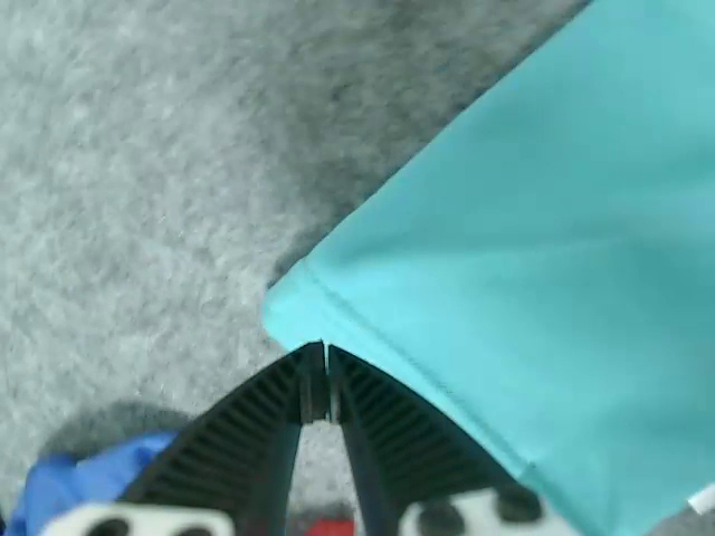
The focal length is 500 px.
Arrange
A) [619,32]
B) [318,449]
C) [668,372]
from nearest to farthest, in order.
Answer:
[619,32] < [668,372] < [318,449]

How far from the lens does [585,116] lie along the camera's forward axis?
0.480 feet

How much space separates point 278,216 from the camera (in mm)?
170

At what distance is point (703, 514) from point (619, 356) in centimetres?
6.9

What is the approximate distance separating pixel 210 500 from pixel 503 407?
11.6cm

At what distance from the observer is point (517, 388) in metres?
0.168

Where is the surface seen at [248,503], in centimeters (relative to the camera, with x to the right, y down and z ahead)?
(-1.7, 3.7, 8.0)

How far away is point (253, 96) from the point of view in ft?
0.530

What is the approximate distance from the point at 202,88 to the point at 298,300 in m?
0.076

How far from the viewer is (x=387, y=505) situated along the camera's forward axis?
8.2cm

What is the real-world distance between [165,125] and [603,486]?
192 millimetres

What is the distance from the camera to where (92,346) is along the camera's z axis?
0.190 meters

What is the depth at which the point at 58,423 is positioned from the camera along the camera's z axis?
0.661ft

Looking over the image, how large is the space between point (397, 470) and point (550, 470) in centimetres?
11.0

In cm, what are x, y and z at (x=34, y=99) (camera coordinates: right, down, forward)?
(-10.9, -5.7, 17.1)

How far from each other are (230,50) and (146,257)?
0.076 m

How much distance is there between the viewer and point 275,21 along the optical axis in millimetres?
155

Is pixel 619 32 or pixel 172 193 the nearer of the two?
pixel 619 32

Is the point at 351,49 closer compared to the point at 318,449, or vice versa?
the point at 351,49

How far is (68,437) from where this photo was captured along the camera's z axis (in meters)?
0.202

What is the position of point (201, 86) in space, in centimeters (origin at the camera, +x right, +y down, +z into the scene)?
(-5.0, -5.9, 16.3)

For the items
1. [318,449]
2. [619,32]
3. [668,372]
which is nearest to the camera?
[619,32]

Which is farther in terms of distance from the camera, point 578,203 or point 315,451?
point 315,451
